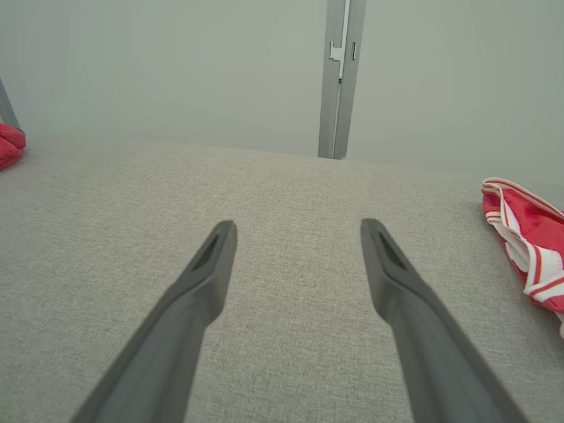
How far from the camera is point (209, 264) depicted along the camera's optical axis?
0.09 metres

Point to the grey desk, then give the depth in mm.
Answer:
(71, 243), 288 mm

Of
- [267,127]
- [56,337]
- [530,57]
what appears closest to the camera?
[56,337]

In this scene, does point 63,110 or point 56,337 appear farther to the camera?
point 63,110

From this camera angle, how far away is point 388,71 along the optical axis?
60.4 centimetres

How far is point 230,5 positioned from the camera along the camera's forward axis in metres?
0.60

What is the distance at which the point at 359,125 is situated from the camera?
0.68 meters

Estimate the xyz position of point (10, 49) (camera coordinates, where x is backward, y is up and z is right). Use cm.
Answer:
(-76.4, 41.5, -69.7)

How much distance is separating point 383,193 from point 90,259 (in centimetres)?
30.8

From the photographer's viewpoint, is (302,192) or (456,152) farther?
(456,152)

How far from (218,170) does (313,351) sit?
0.892 ft

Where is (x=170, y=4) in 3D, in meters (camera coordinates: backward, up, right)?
(-0.623, 0.426, -0.230)

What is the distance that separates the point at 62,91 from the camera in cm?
80.1

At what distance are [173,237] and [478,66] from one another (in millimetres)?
615

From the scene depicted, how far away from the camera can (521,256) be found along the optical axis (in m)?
0.27

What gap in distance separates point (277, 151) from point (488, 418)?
0.73 m

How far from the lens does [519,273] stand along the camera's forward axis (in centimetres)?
26.3

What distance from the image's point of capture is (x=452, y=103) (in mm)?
607
